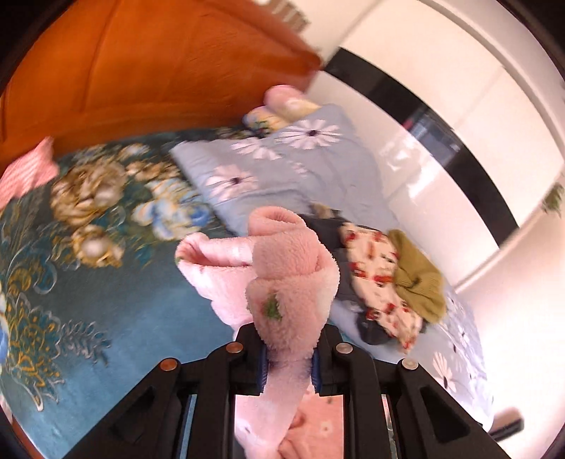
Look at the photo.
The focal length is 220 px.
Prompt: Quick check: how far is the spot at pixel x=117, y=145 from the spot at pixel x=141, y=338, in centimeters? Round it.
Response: 57 cm

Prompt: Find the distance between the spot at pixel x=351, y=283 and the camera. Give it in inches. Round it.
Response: 19 in

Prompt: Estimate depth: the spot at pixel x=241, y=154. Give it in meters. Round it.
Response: 0.66 m

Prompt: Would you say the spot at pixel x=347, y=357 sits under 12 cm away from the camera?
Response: Yes

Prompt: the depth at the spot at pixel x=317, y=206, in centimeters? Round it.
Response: 66 cm

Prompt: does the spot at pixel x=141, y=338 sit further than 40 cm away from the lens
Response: No

